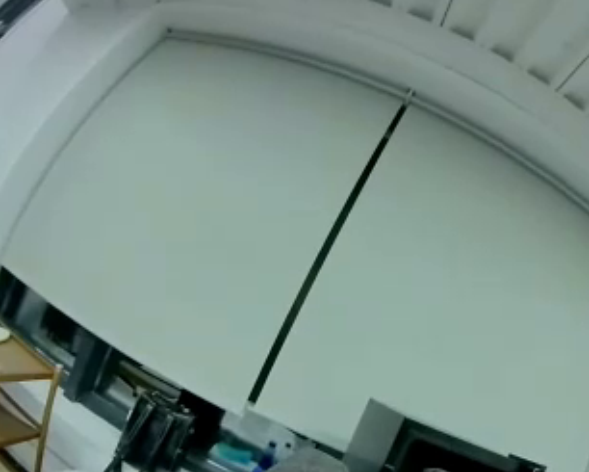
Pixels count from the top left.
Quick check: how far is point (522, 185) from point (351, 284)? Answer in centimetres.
approx. 114 cm

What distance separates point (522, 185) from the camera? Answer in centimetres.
approx. 136 cm

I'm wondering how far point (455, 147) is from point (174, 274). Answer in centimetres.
approx. 151 cm

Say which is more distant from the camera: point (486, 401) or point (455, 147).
point (455, 147)

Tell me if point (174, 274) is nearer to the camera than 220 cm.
yes

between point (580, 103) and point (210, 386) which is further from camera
point (580, 103)

